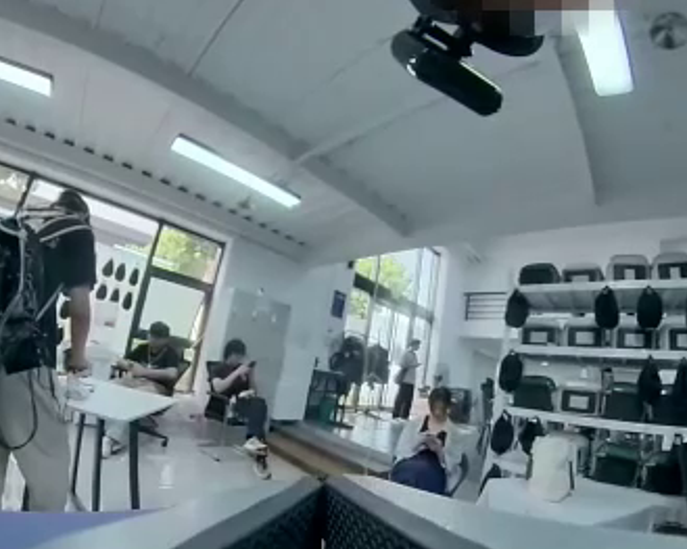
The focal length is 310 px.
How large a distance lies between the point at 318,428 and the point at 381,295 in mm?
2518

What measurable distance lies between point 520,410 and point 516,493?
2.486 ft

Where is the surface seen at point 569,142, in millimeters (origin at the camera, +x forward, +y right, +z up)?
(2056, 1673, 1016)

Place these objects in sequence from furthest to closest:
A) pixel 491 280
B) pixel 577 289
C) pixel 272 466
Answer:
pixel 491 280
pixel 272 466
pixel 577 289

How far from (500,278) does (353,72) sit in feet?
18.658

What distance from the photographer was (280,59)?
1.900 metres

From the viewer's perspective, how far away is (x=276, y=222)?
4424 millimetres

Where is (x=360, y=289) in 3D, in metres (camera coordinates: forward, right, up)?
(5.512, 0.293, -0.252)

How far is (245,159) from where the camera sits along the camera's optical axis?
120.74 inches

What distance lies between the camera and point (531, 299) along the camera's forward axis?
230.2cm

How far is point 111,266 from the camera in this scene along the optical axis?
3391 millimetres

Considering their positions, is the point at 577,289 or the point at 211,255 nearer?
the point at 577,289

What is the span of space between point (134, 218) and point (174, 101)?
224.3 centimetres

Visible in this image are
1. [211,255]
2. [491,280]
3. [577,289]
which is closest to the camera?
[577,289]

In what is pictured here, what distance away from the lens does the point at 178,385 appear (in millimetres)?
3764

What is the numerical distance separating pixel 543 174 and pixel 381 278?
3323 millimetres

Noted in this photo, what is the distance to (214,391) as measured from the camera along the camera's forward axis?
2.897 metres

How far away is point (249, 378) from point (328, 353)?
2.309m

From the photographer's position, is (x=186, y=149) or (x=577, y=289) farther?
(x=186, y=149)

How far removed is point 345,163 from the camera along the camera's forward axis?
9.612 feet

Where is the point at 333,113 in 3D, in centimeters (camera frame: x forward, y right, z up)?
(233.3, -7.0, 123.9)

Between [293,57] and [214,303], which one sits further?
[214,303]

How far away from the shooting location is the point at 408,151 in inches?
103.30
